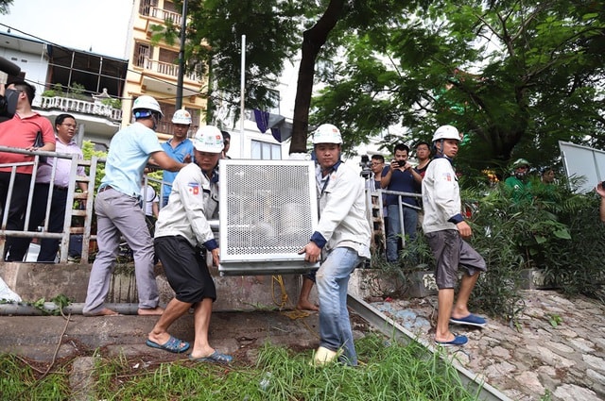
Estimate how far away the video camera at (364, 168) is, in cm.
627.3
